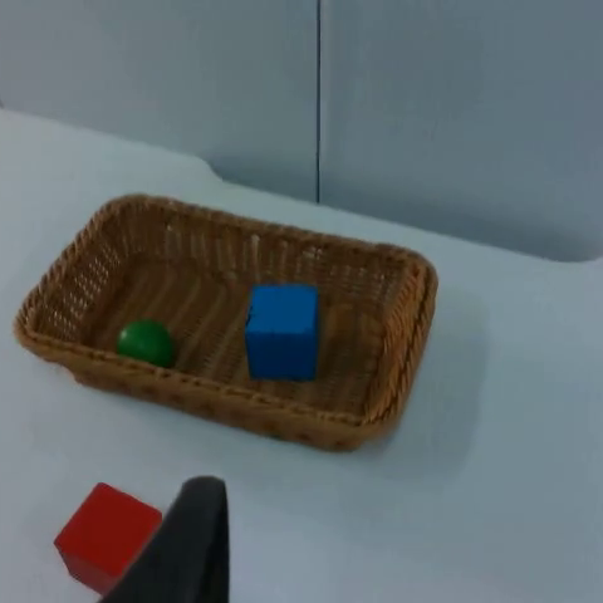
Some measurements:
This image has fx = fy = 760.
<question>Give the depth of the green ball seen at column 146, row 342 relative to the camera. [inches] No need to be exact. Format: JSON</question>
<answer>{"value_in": 22}</answer>
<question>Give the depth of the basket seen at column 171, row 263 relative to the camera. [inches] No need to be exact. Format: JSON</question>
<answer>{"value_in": 26}</answer>
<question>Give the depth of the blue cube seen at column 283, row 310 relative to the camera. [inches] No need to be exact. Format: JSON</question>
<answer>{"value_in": 22}</answer>
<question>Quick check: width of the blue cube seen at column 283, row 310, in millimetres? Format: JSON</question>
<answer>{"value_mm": 51}</answer>
